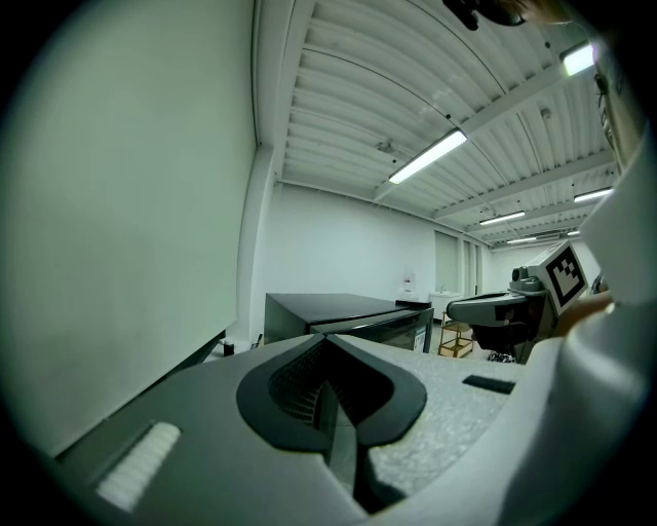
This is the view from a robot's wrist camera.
1. If you measured straight from the spot at x=282, y=171 to the spot at x=343, y=202 with a ruler, what would you get (metres)? Round it. Tell me briefly.
Around 1.3m, point to point.
2. What distance separates the spot at x=217, y=194 from the camera (metres)? Round it. Tell me briefly.
0.8m or so.
3. How far into the scene is the spot at x=339, y=137, counting from the camera (metres)? Round it. Tell me briefly.
1.7m from the camera.
4. The spot at x=456, y=279 — depth (metres)? Round it. Tell me briefly.
About 4.0m from the camera.
